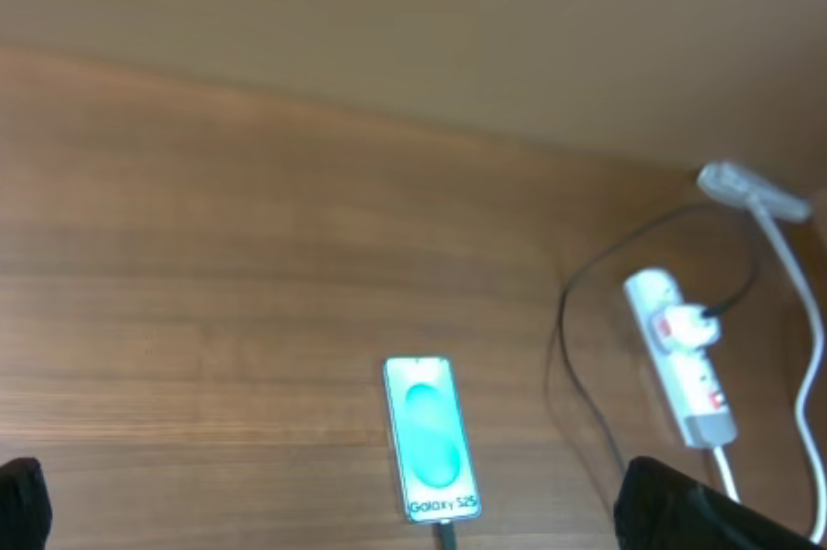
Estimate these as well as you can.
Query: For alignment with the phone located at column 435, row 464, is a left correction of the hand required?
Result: Nope.
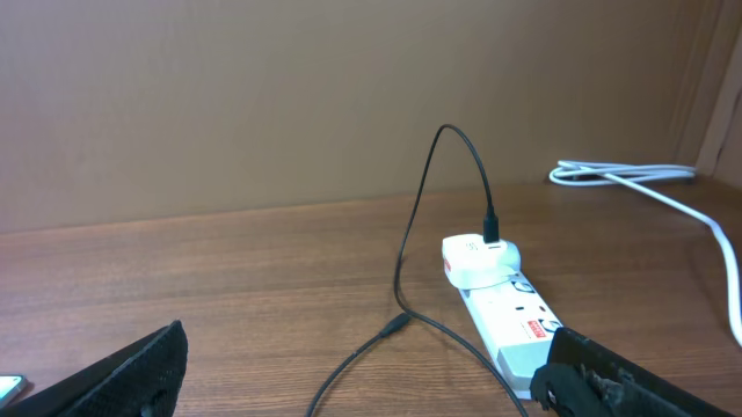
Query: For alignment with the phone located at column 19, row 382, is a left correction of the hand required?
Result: Yep.
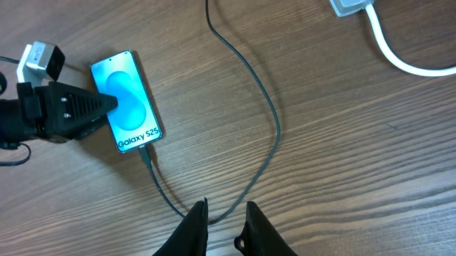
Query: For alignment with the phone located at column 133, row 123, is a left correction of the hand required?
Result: Yep.
